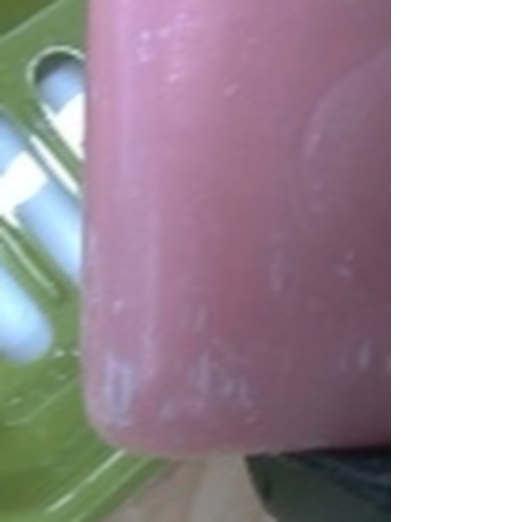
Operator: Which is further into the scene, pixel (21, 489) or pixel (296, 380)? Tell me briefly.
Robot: It's pixel (21, 489).
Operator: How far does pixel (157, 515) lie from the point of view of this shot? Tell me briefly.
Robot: Estimated at 6.2 in.
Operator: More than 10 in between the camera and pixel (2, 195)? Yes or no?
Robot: No.
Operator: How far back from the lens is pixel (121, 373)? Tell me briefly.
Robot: Somewhere near 2.9 in.
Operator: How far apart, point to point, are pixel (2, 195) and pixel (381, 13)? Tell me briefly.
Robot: Straight line: 3.7 in.
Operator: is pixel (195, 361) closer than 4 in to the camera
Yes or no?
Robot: Yes.
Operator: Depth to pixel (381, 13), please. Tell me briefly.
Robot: Its depth is about 3.0 in.
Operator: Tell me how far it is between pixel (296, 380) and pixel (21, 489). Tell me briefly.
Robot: Around 2.7 in.
